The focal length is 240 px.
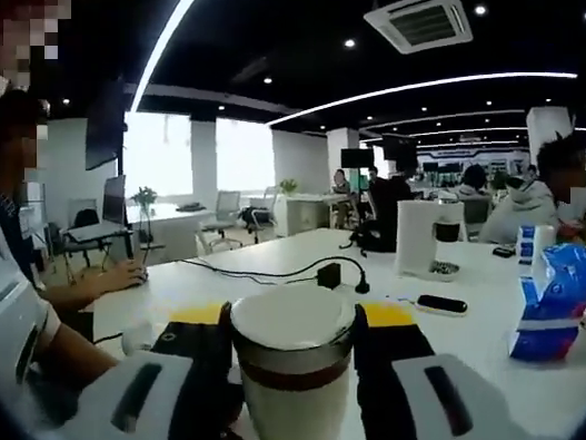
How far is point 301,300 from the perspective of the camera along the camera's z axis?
4.21 inches

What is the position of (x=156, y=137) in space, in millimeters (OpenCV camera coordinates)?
(-2705, -1573, 3855)

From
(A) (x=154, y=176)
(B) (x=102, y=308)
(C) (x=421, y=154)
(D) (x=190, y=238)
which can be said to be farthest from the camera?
(C) (x=421, y=154)

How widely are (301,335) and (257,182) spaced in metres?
5.64

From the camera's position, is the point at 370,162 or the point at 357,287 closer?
the point at 357,287

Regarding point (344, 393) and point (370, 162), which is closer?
point (344, 393)

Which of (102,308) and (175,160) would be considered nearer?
(102,308)

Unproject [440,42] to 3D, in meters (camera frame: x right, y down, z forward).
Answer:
(1.738, -1.989, 1.712)

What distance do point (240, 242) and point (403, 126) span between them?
4840 mm

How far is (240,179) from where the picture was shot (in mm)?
5295

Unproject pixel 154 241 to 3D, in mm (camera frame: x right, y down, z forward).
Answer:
(-1841, 314, 2728)

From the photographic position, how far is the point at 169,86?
3.32 m

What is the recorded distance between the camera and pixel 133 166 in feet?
11.66

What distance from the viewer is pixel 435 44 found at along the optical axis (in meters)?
1.76

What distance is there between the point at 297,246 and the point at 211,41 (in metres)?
3.01

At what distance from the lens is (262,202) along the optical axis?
11.456 feet

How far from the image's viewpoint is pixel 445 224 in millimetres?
535

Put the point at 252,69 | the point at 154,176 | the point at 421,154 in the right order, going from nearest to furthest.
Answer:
the point at 252,69, the point at 154,176, the point at 421,154

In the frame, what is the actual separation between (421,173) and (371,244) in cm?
488.2

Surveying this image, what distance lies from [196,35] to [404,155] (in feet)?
10.60

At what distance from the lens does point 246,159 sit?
5.38 meters

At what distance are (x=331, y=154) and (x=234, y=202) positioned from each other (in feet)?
10.73

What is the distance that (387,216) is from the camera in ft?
2.95
